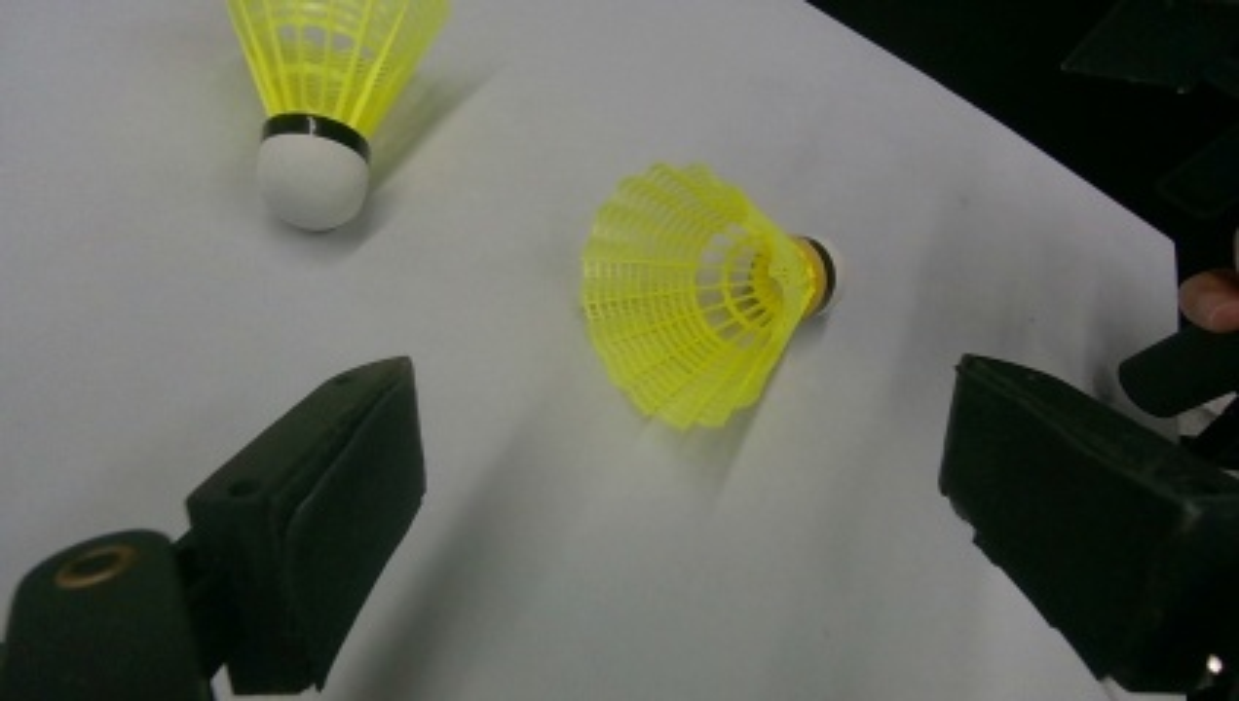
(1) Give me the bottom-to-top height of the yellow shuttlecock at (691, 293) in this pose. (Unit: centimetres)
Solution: In this pose, the height of the yellow shuttlecock at (691, 293) is 4.8 cm.
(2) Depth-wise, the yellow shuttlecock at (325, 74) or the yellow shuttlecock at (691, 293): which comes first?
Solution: Between the yellow shuttlecock at (325, 74) and the yellow shuttlecock at (691, 293), the one more in the foreground is the yellow shuttlecock at (325, 74).
